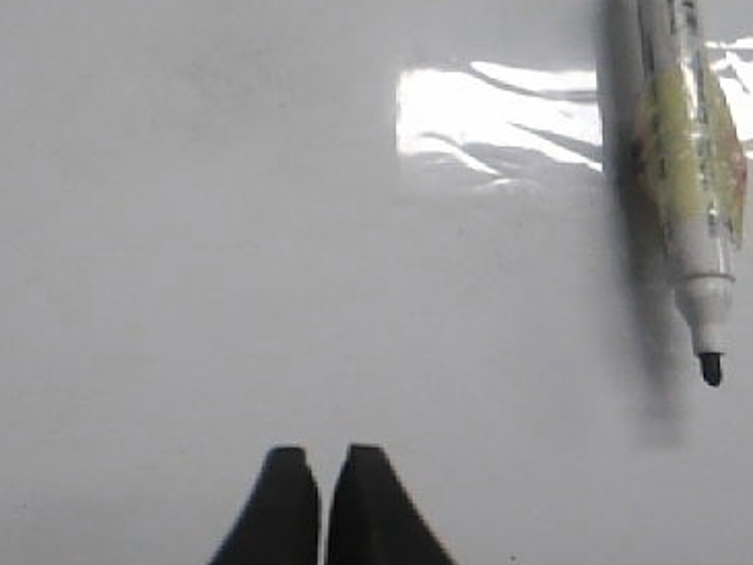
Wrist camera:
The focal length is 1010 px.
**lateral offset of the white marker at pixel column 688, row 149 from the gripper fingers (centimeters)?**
Right 9 cm

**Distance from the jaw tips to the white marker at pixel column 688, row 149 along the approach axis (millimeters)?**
About 148 mm

